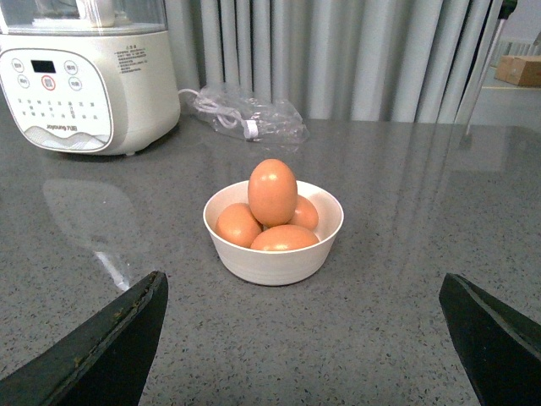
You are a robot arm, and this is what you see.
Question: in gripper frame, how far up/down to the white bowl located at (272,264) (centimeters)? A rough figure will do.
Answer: Move 9 centimeters down.

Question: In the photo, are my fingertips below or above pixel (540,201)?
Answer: The fingertips appear below pixel (540,201) in the photo.

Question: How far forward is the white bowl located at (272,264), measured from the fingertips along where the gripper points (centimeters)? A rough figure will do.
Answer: It's 12 centimeters.

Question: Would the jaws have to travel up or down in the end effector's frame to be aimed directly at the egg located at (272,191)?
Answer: Move down.

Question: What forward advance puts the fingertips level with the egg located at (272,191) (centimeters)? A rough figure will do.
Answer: About 16 centimeters.

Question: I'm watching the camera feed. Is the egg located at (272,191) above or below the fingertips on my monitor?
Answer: In the camera image, the egg located at (272,191) is above the fingertips.

